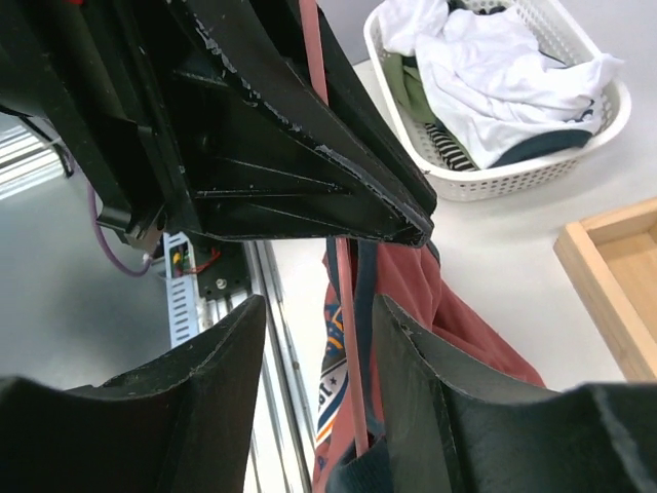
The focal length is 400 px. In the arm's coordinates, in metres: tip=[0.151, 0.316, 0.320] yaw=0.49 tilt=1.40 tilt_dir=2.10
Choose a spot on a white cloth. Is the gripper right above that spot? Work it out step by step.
White cloth: at (496, 91)
Going straight down, the gripper lands at: (387, 417)
Error right in the image ≈ 0.152 m
Error up in the image ≈ 0.308 m
Image right, in the arm's axes = (cos(yaw), sin(yaw)) = (cos(0.49), sin(0.49)) = (0.882, 0.471)
Image up, in the arm's axes = (-sin(yaw), cos(yaw)) = (-0.471, 0.882)
Move = error right · image right + error up · image up = 0.152 · (0.882, 0.471) + 0.308 · (-0.471, 0.882) = (-0.011, 0.343) m
New position = tip + move = (0.151, 0.316) + (-0.011, 0.343) = (0.140, 0.659) m
Distance to move = √((-0.011)² + 0.343²) = 0.343 m
Lined up (within 0.02 m)? 0.343 ≥ 0.02, so no
